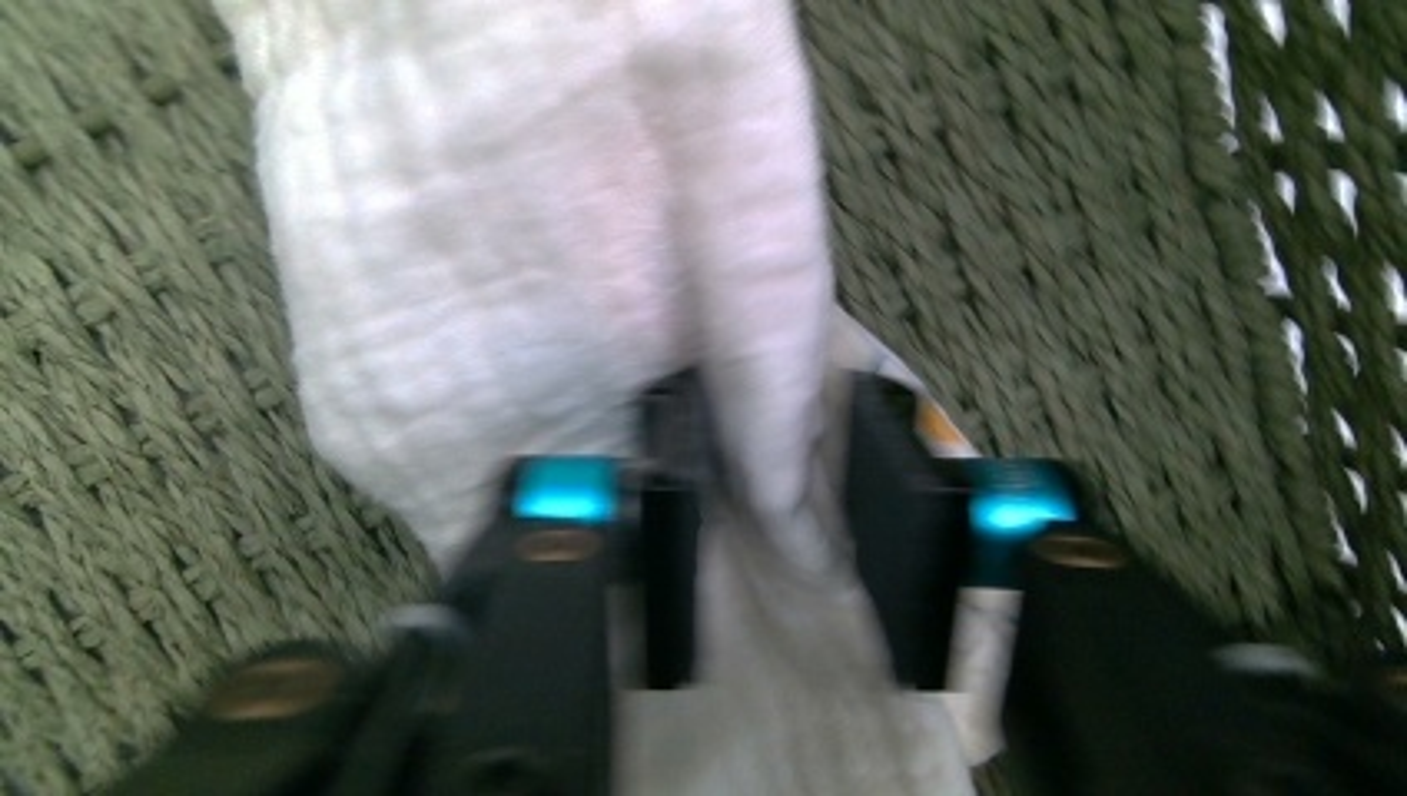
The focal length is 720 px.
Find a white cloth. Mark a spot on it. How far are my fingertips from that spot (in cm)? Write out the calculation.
Where the fingertips would meet: at (764, 445), depth ~ 11.4 cm
White cloth: at (462, 227), depth ~ 8.9 cm
Ahead = object depth - fingertip depth = 8.9 - 11.4 = -2.5 cm
Right of the fingertips ~ -3.9 cm
Down from the fingertips ~ -2.9 cm
Total distance = sqrt(ahead**2 + right**2 + down**2) = sqrt((-2.5)**2 + (-3.9)**2 + (-2.9)**2) = 5.5 cm
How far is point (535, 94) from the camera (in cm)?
8.6
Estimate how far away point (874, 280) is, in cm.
11.5
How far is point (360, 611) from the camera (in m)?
0.121
